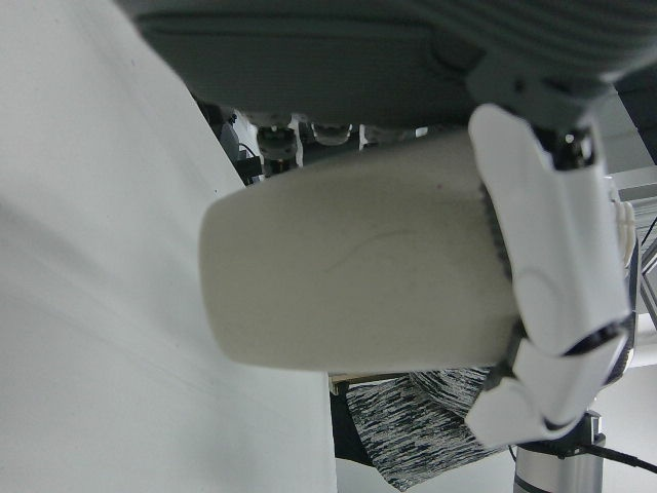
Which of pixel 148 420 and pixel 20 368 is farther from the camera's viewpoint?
pixel 148 420

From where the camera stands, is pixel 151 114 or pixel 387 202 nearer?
pixel 387 202

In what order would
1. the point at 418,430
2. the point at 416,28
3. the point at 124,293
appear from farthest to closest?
the point at 418,430, the point at 124,293, the point at 416,28

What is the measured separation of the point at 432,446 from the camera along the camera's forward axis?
56.01 inches

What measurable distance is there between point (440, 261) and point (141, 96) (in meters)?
0.51

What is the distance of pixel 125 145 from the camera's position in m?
0.47

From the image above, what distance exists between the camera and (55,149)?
37.1cm

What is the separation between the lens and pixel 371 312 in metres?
0.11

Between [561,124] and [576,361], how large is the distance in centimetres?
4.1

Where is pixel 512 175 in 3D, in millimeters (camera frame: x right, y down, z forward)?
(29, -11, 75)

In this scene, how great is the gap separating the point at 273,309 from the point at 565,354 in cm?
6.5

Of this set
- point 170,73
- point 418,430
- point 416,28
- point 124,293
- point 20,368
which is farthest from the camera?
point 418,430

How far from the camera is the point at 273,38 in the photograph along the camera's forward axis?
0.07m

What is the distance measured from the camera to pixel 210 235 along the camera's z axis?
12.5 centimetres

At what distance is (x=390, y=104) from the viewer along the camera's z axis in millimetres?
89

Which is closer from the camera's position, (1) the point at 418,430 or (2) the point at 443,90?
(2) the point at 443,90

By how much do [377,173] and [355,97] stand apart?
0.03 metres

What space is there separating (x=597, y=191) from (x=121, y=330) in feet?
1.38

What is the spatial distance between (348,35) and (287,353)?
0.08 metres

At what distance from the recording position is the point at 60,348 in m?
0.34

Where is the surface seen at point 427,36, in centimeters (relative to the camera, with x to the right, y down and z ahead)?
(1.5, -3.1, 7.2)

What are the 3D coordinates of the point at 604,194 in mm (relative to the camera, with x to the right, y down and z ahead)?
(42, -8, 73)

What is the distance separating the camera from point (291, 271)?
114mm
